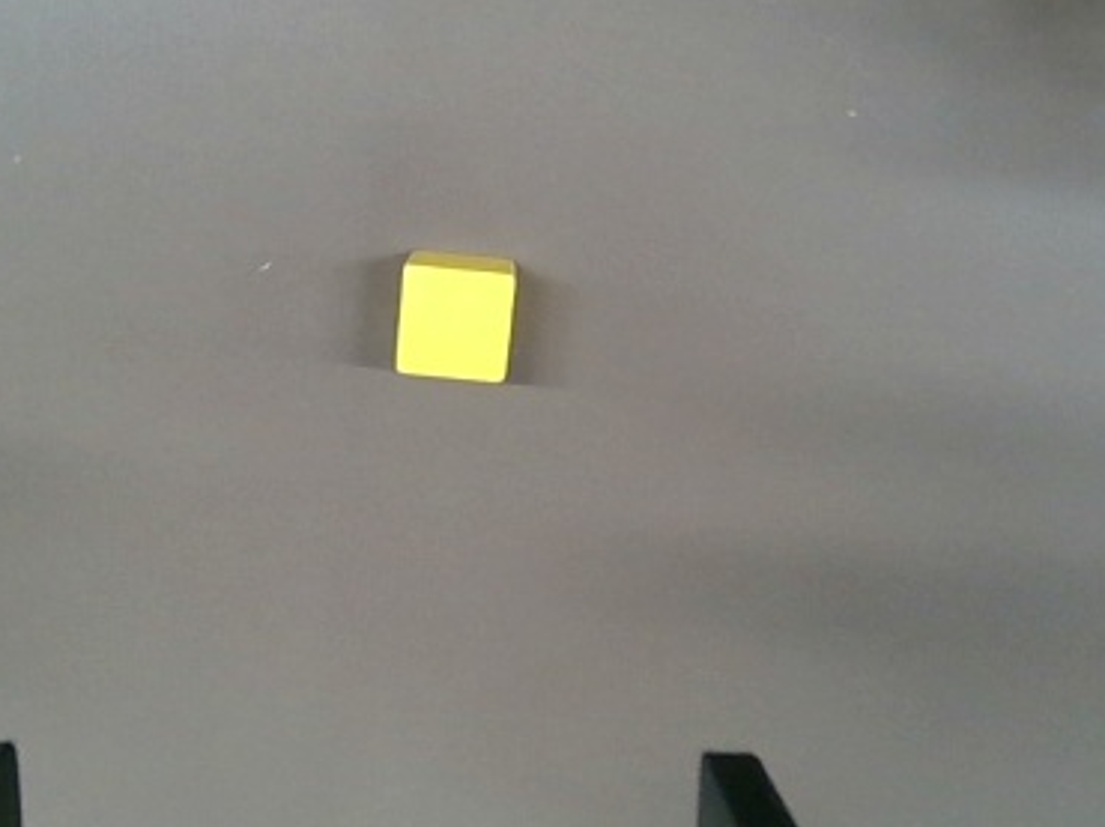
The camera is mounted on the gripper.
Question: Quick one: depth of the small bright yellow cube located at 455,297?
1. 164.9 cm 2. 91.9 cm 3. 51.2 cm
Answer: 3.

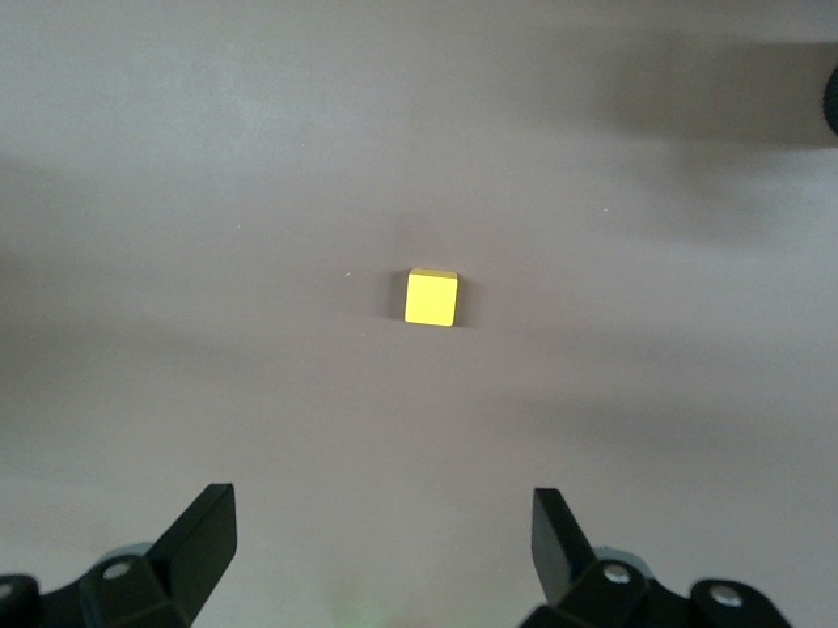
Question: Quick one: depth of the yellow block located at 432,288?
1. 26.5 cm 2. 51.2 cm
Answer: 2.

